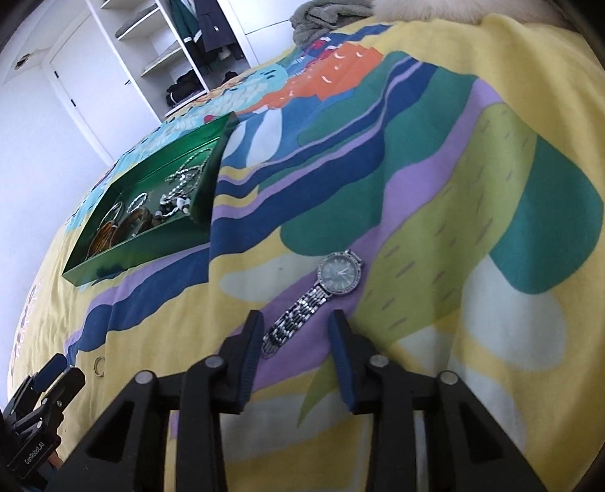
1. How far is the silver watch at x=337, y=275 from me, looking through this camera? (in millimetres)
126 mm
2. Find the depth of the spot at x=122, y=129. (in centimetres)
161.3 cm
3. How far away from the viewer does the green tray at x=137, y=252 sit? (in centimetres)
18.9 cm
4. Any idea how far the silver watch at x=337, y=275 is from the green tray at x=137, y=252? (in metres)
0.188 m
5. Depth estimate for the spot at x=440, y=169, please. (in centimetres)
11.0 cm
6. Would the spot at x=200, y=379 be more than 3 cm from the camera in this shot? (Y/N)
Y
